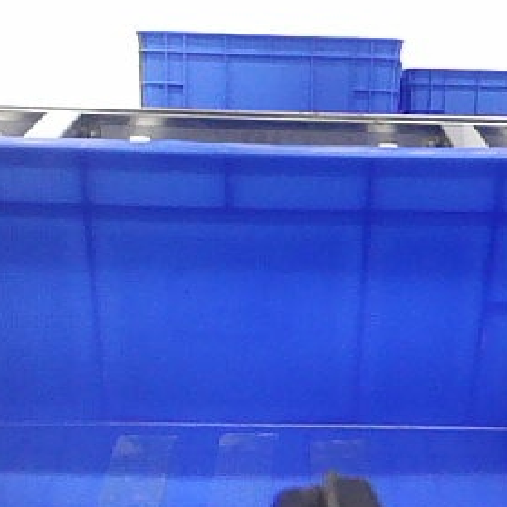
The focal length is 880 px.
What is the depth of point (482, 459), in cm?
44.9
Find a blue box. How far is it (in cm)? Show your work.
Location: (191, 69)
Edges: (142, 68), (399, 77)
Span in the image = √((399 - 142)² + (77 - 68)²) = 257 px
Real span ≈ 32.8 cm
Distance = focal length × real span / span in the image = 880 × 32.8 / 257 = 112.3 cm
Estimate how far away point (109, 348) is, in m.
0.448
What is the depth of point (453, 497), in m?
0.423
